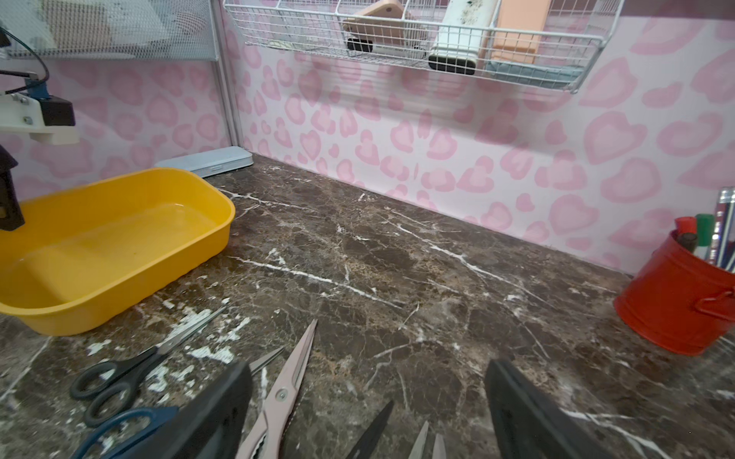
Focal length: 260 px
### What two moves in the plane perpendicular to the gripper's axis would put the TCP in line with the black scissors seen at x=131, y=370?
9.2 inches to the left, 5.6 inches down

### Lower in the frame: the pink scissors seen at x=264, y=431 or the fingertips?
The pink scissors seen at x=264, y=431

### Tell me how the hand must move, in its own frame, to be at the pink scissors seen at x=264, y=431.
3.5 inches to the left, 6.3 inches down, 2.6 inches forward

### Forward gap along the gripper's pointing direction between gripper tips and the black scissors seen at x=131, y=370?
About 4.1 inches

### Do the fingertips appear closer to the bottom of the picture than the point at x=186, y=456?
No

